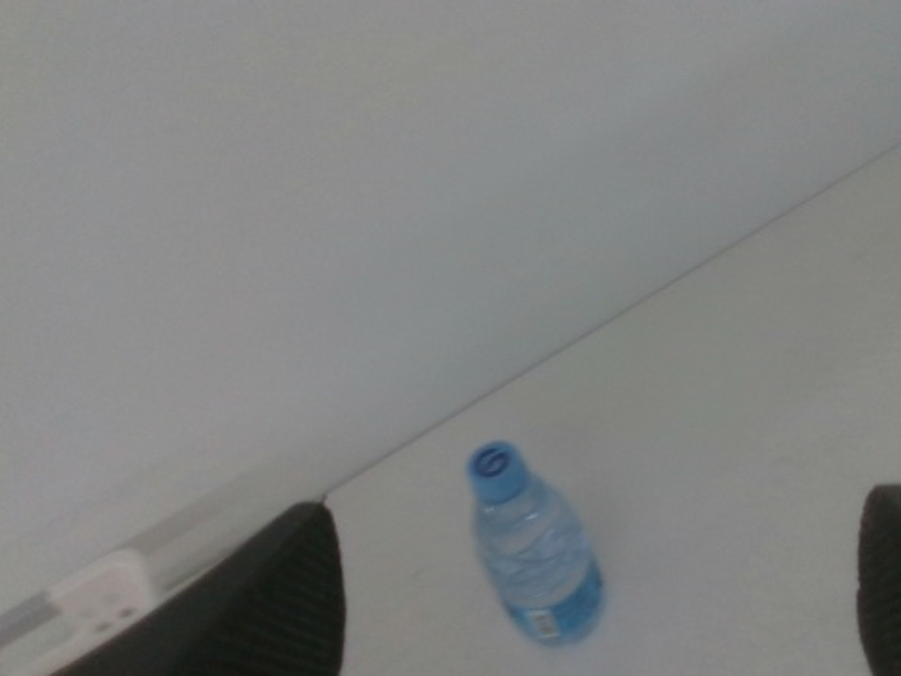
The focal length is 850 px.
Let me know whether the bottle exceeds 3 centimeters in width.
Yes.
